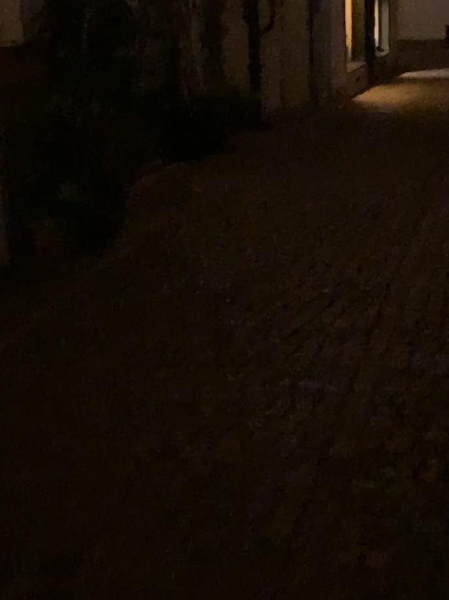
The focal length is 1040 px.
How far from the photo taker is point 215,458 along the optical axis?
3.41 meters

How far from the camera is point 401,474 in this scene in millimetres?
3262

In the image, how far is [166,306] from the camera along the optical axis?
5.00m

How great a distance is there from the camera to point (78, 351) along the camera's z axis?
4.43 meters

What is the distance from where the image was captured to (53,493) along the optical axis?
3189 millimetres

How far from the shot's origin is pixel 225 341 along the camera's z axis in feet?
14.8

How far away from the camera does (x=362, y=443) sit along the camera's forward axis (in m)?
3.48

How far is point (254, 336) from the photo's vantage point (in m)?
4.57

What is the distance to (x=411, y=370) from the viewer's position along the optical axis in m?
4.12
